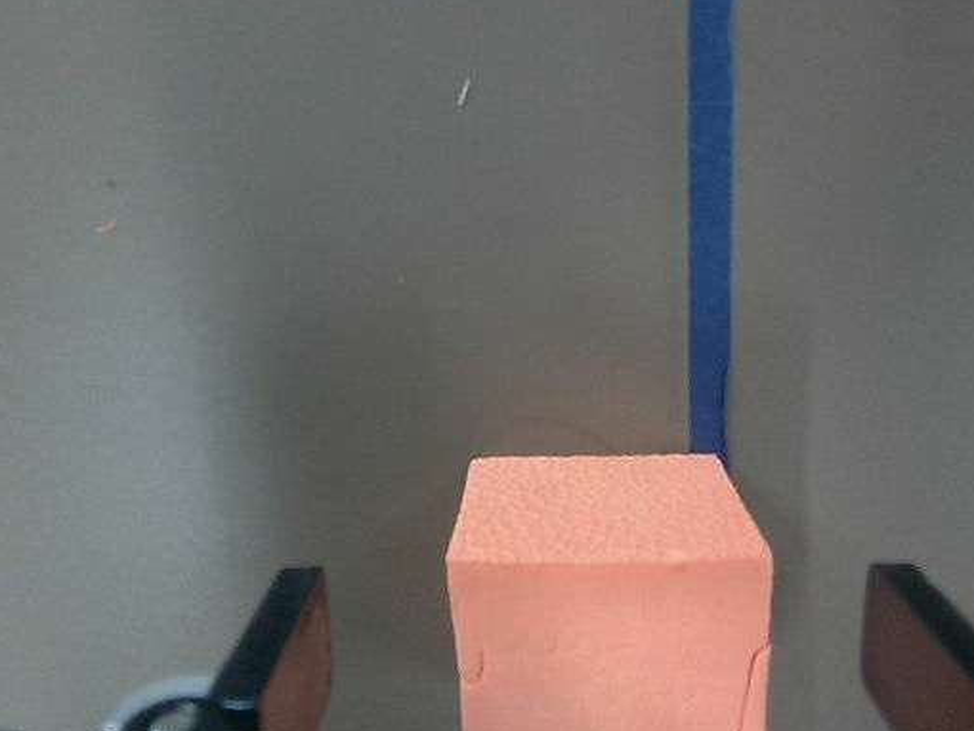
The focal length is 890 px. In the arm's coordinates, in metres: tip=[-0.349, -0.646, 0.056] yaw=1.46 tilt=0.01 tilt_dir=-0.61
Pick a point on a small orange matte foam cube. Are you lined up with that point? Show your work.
Small orange matte foam cube: at (610, 575)
Where the gripper would land: (592, 582)
Offset right in the image ≈ 0.003 m
Offset up in the image ≈ 0.001 m
Image right, in the arm's axes = (cos(yaw), sin(yaw)) = (cos(1.46), sin(1.46)) = (0.111, 0.994)
Image up, in the arm's axes = (-sin(yaw), cos(yaw)) = (-0.994, 0.111)
Move = offset right × image right + offset up × image up = 0.003 × (0.111, 0.994) + 0.001 × (-0.994, 0.111) = (-0.001, 0.003) m
Goal = tip + move = (-0.349, -0.646) + (-0.001, 0.003) = (-0.350, -0.643) m
Distance to move = √((-0.001)² + 0.003²) = 0.003 m
Lined up (within 0.02 m)? 0.003 < 0.02, so yes
